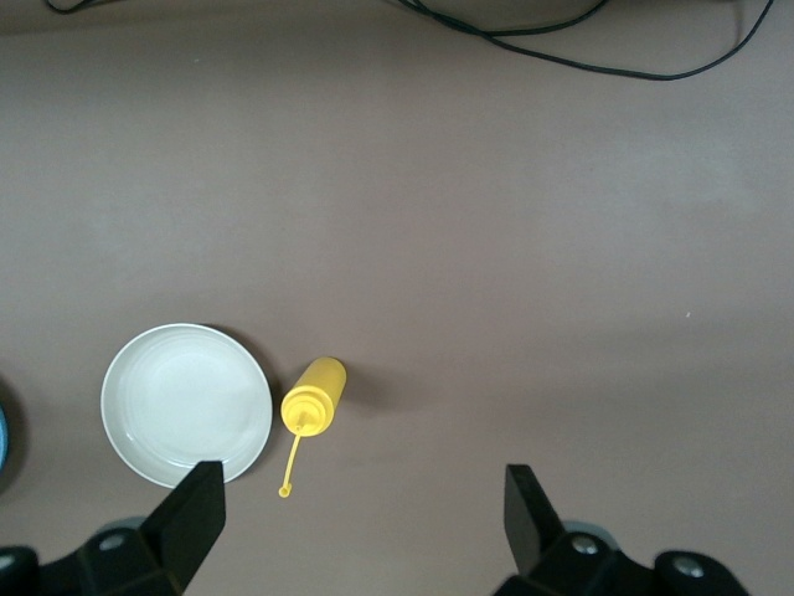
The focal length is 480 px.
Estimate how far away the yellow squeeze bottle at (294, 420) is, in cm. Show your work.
Physical span ≈ 4.0 cm
Opposite edges: (280, 412), (319, 434)
Apparent span = √((319 − 280)² + (434 − 412)²) = 45 px
Depth = focal length × physical span ÷ apparent span = 480 × 4.0 ÷ 45 = 42.7 cm
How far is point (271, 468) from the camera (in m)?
0.588
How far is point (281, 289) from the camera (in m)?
0.567
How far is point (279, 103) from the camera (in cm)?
54.6
